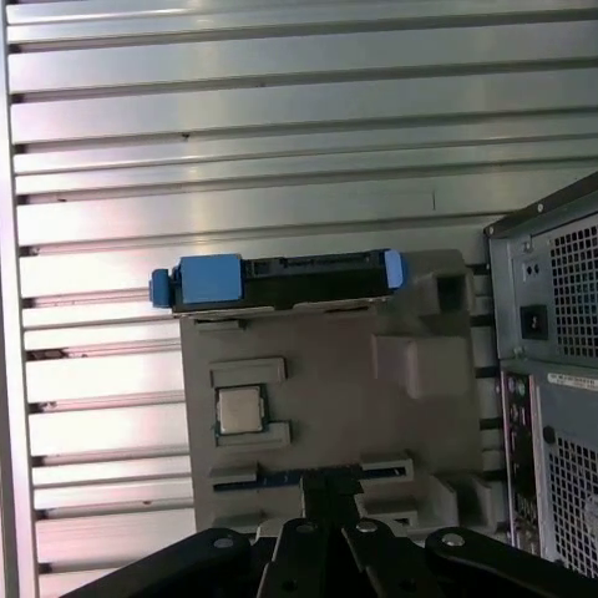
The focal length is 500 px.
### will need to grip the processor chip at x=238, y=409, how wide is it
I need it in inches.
roughly 1.3 in

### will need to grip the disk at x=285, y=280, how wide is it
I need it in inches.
roughly 0.9 in

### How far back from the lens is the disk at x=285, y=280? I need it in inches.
Somewhere near 8.8 in.

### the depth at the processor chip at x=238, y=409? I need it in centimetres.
Roughly 35.8 cm from the viewpoint.

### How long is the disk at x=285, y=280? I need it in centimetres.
About 11.0 cm.

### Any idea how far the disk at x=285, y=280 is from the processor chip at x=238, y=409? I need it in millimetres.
I'd say 164 mm.

